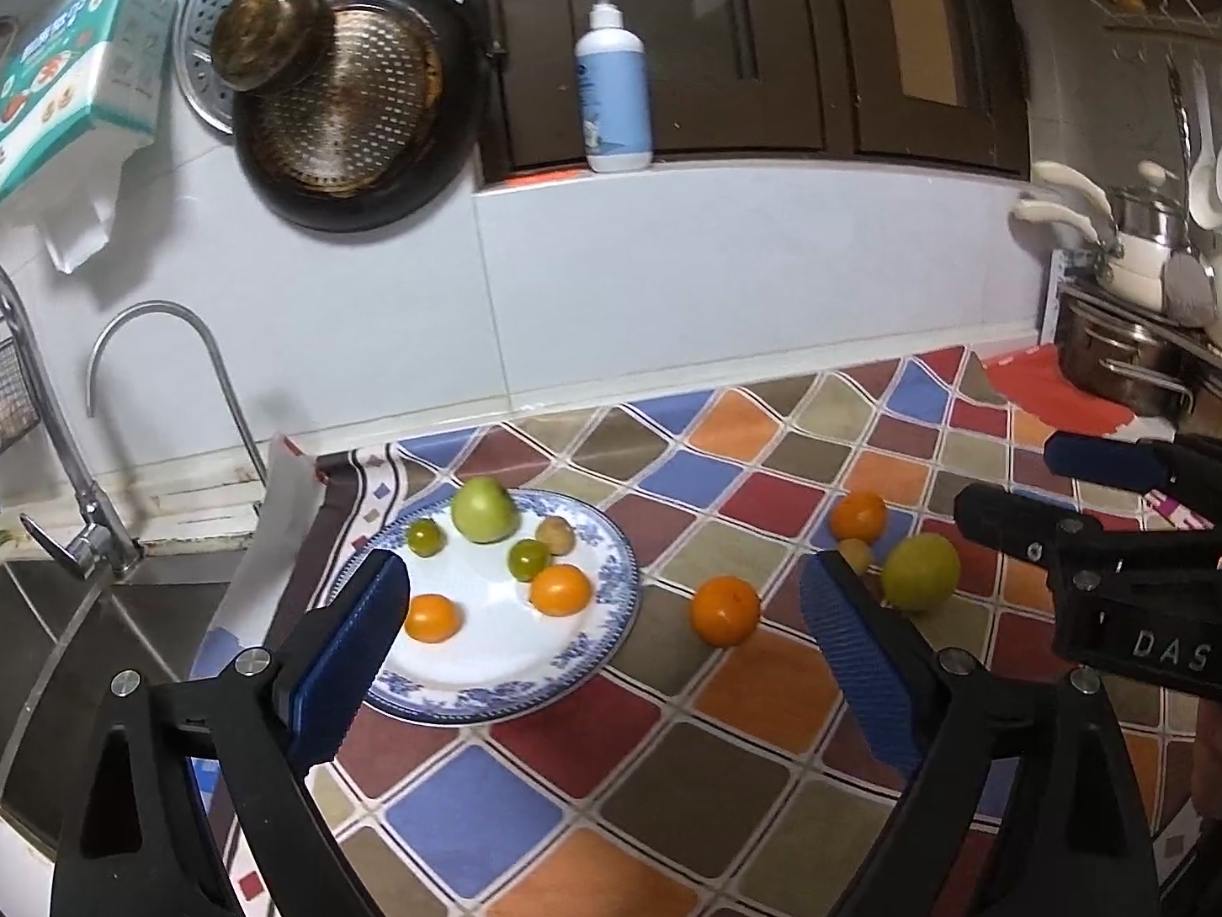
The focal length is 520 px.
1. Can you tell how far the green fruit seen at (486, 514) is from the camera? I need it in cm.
35.9cm
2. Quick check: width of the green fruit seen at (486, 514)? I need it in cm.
4.6cm
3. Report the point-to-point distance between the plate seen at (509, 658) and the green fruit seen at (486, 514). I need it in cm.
11.3cm
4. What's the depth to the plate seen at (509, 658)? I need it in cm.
27.8cm
